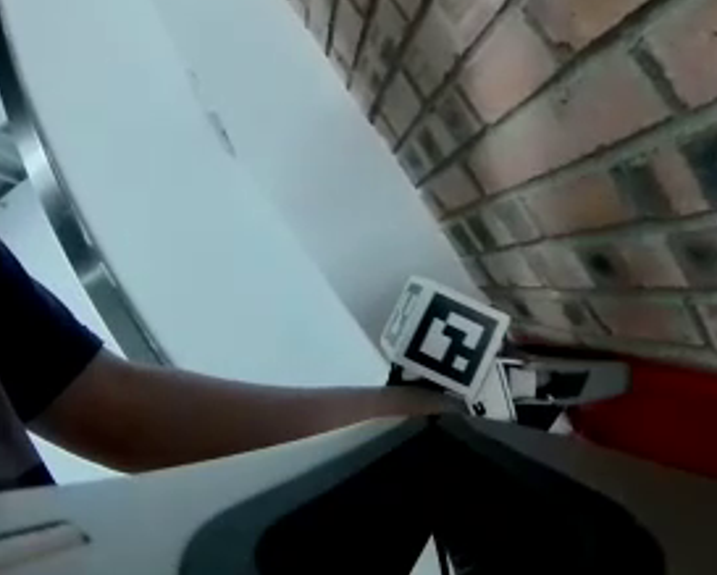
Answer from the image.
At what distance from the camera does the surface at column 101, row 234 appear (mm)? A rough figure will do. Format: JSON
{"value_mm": 695}
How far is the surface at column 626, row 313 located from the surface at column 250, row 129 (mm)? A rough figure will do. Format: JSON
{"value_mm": 578}
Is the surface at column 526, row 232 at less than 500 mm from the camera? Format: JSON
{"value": true}
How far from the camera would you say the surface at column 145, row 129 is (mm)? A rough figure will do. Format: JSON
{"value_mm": 649}
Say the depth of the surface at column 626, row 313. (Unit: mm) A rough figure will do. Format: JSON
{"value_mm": 306}
